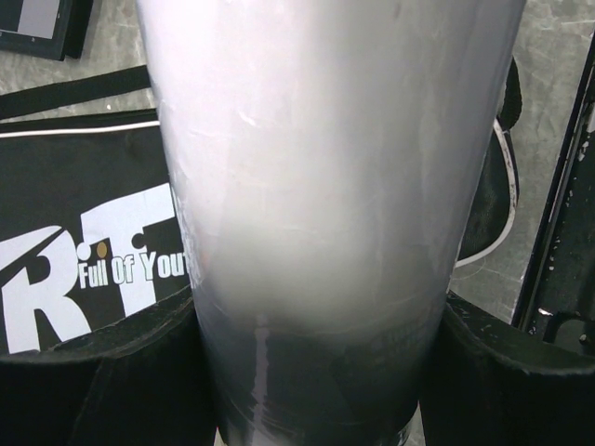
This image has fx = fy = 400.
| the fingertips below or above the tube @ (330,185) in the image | below |
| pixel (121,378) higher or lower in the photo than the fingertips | lower |
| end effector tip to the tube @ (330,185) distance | 9 centimeters |
